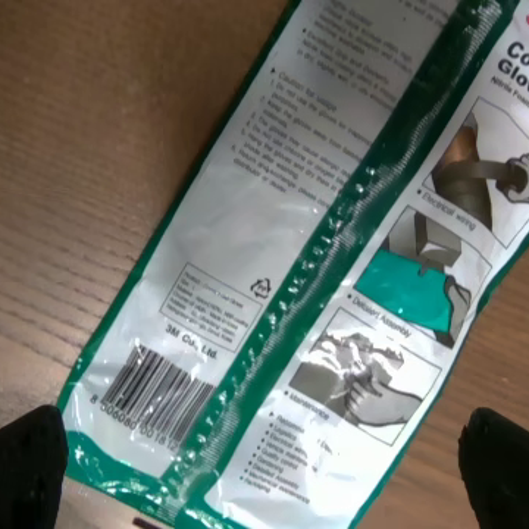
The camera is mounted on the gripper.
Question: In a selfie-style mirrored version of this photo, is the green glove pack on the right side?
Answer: No

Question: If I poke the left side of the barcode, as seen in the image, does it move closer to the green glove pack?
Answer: Yes

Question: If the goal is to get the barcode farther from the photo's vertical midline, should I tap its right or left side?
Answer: Right

